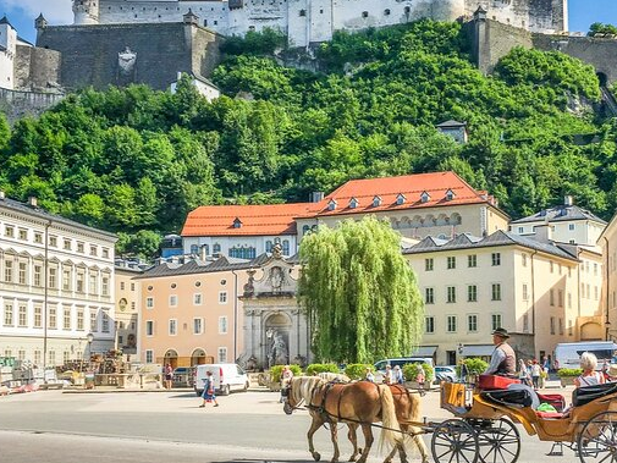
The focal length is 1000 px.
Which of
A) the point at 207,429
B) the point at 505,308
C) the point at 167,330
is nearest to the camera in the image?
the point at 207,429

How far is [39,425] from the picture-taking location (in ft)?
87.3

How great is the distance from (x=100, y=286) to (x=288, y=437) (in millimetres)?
58199

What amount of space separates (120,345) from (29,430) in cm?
5503

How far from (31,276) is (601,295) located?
41299 mm

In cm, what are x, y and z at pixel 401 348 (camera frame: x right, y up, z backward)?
(446, -563, -4796)

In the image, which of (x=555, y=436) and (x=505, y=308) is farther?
(x=505, y=308)

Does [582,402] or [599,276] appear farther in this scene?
[599,276]

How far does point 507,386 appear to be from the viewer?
548 inches

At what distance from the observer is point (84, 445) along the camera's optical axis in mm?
19918

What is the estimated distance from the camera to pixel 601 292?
246 ft

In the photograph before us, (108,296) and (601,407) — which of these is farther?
(108,296)

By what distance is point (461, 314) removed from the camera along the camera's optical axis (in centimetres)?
6187

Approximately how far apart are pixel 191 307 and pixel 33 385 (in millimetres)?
18287

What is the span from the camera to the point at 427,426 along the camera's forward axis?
47.7 ft

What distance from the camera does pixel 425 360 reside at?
4171 cm

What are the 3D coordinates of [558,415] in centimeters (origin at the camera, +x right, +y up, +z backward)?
(339, -250, -1347)

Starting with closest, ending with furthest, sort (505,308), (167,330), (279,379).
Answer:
(279,379) < (505,308) < (167,330)

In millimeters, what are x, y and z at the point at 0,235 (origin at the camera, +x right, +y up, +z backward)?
(-19520, -223, -64115)

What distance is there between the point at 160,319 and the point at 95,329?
6.19 meters

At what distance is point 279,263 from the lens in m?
62.7

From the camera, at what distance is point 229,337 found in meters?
68.2

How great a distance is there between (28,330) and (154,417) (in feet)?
129
